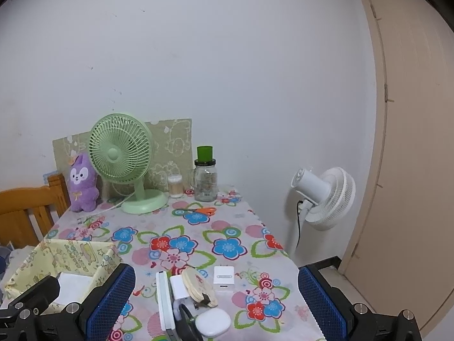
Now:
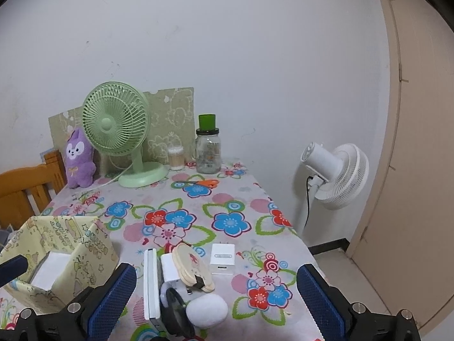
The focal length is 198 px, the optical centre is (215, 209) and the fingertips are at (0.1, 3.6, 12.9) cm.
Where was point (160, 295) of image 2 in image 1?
[173, 310]
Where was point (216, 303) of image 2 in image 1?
[220, 316]
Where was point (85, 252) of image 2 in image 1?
[105, 274]
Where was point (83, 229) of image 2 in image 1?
[98, 254]
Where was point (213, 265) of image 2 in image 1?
[216, 285]
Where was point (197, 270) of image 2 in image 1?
[203, 288]
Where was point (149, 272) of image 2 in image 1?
[162, 290]
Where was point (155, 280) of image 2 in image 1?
[168, 297]
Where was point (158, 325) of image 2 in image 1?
[172, 335]
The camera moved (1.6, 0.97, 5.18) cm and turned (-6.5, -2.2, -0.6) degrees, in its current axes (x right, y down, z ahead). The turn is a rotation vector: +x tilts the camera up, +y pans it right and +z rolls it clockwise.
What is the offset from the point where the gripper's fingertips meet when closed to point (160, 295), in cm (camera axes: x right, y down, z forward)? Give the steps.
Match in image 1: (173, 310)
Lens distortion: large, but it has little effect on this depth
Corrected for the turn = (173, 310) rotated by (6.5, 2.2, 0.6) degrees = (182, 282)
Disparity in x = 182 - 160 = 22 px
Pixels from centre = 182 - 215 = -33 px
Depth = (focal length * move right - pixels from centre * move ahead) / disparity = (198 * 1.6 - (-33) * 5.18) / 22 = (316.8 - (-170.94)) / 22 = 487.74 / 22 = 22.2 cm
Right of the camera: about -6.8 cm
Down from the camera: about 10.6 cm
From the fingertips = (right, down, depth) - fingertips = (-6.8, 10.6, 22.2) - (0.1, 3.6, 12.9) = (-6.9, 7.0, 9.3) cm
Between the fingers? no
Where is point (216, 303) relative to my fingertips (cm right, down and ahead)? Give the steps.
Match in image 1: (220, 316)
Lens distortion: too large to triangulate
Depth by eye: about 23.9 cm
Right of the camera: about 0.1 cm
Down from the camera: about 12.3 cm
From the fingertips = (right, down, depth) - fingertips = (0.1, 12.3, 23.9) - (0.1, 3.6, 12.9) = (0.0, 8.7, 11.0) cm
Between the fingers? no
